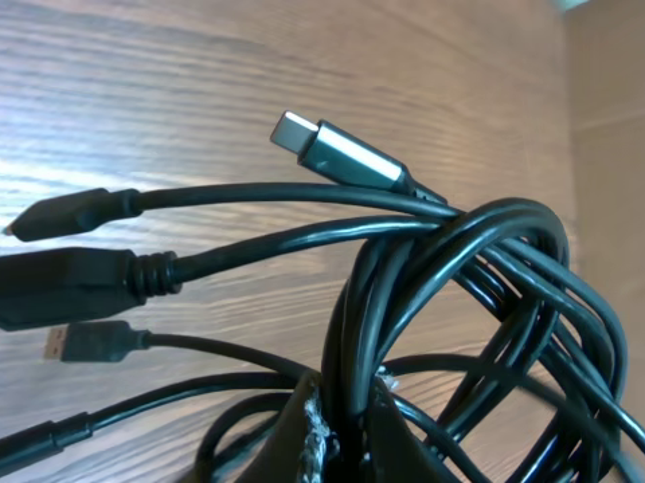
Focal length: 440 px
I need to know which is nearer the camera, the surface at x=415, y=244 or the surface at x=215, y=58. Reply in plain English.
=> When the surface at x=415, y=244 and the surface at x=215, y=58 are compared by distance to the camera, the closer is the surface at x=415, y=244.
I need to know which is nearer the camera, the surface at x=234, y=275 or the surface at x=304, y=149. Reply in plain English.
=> When the surface at x=234, y=275 and the surface at x=304, y=149 are compared by distance to the camera, the closer is the surface at x=304, y=149.
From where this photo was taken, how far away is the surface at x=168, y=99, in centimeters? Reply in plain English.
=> The estimated depth of the surface at x=168, y=99 from the camera is 31.9 centimetres.
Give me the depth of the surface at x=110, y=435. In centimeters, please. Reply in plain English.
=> The surface at x=110, y=435 sits 28.4 centimetres from the camera.
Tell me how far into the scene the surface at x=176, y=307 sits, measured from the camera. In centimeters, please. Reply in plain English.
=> The camera sees the surface at x=176, y=307 at a depth of 31.3 centimetres.
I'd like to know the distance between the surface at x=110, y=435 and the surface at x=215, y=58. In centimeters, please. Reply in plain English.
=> Straight-line distance, the surface at x=110, y=435 to the surface at x=215, y=58: 27.6 centimetres.
